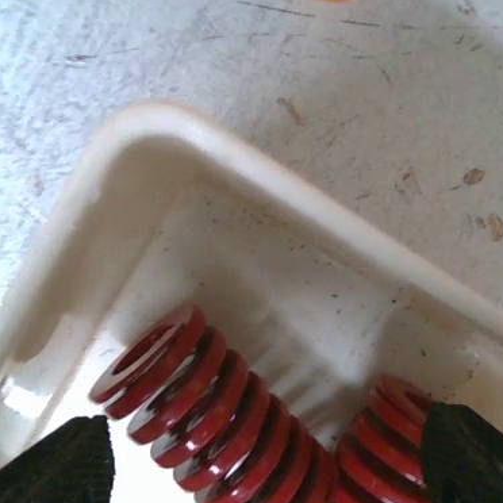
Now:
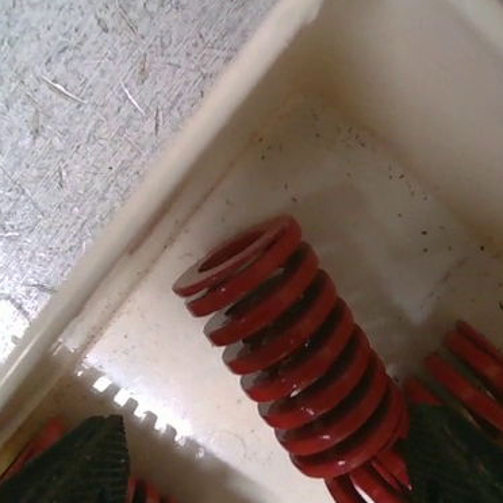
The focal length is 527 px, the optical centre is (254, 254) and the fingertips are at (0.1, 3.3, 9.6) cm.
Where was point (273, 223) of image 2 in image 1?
[179, 314]
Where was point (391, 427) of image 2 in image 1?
[322, 496]
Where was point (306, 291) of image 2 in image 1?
[219, 373]
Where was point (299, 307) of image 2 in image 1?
[214, 390]
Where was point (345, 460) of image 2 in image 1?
out of view
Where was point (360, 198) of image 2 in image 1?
[266, 272]
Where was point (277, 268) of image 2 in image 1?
[186, 357]
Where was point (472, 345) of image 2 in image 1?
[390, 406]
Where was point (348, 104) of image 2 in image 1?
[234, 191]
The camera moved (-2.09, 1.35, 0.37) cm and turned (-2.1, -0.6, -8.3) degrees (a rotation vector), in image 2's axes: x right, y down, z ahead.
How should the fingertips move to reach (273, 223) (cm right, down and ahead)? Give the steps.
Same point in image 1: (179, 314)
Lens distortion: small
With the camera's turn undone = (179, 314) rotated by (2.1, 0.6, 8.3) degrees = (178, 284)
Parallax in x = 178 - 273 = -95 px
Pixels from centre = 178 - 254 = -76 px
Depth = (focal length × move right - pixels from centre × move ahead) / parallax = (527 × (-2.09) - (-76) × 0.37) / (-95) = (-1101.43 - (-28.12)) / (-95) = -1073.31 / (-95) = 11.3 cm
Right of the camera = (x - centre x) × depth / focal length = (273 - 254) × 11.3 / 527 = 0.4 cm
Down from the camera = (y - centre y) × depth / focal length = (223 - 254) × 11.3 / 527 = -0.7 cm
From the fingertips = (right, down, depth) - fingertips = (0.4, -0.7, 11.3) - (0.1, 3.3, 9.6) = (0.3, -4.0, 1.7) cm
Would the fingertips close on that exact spot? no
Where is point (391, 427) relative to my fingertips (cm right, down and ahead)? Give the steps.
Same point in image 1: (322, 496)
Lens distortion: small
With the camera's turn undone = (322, 496) rotated by (2.1, 0.6, 8.3) degrees = (293, 481)
Parallax in x = 293 - 391 = -98 px
Pixels from centre = 293 - 254 = 39 px
Depth = (focal length × move right - pixels from centre × move ahead) / parallax = (527 × (-2.09) - 39 × 0.37) / (-98) = (-1101.43 - 14.43) / (-98) = -1115.86 / (-98) = 11.4 cm
Right of the camera = (x - centre x) × depth / focal length = (391 - 254) × 11.4 / 527 = 3.0 cm
Down from the camera = (y - centre y) × depth / focal length = (427 - 254) × 11.4 / 527 = 3.7 cm
From the fingertips = (right, down, depth) - fingertips = (3.0, 3.7, 11.4) - (0.1, 3.3, 9.6) = (2.9, 0.4, 1.8) cm
Would the fingertips close on that exact spot? maybe
